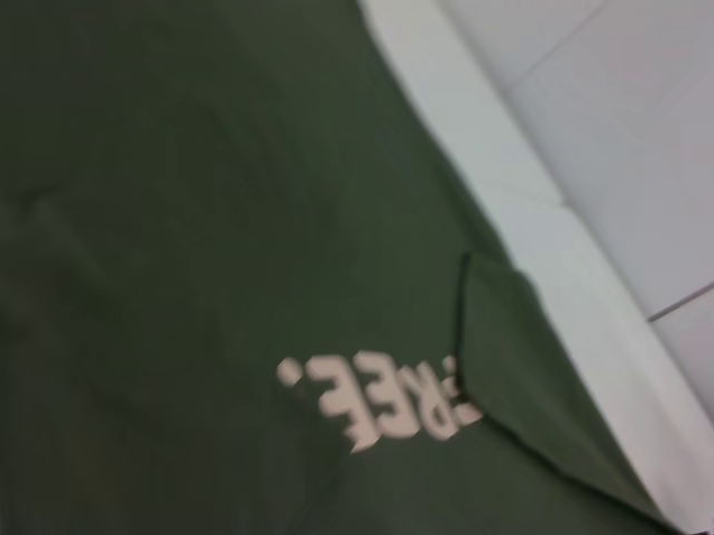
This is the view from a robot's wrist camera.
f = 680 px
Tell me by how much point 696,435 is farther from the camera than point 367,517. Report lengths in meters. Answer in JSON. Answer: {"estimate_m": 0.423}
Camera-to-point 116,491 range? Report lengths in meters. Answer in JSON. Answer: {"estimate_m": 0.250}
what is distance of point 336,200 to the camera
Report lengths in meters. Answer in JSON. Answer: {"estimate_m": 0.487}
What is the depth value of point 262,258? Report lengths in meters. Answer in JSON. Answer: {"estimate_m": 0.389}
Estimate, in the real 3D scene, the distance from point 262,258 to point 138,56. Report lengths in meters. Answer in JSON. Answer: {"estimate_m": 0.151}
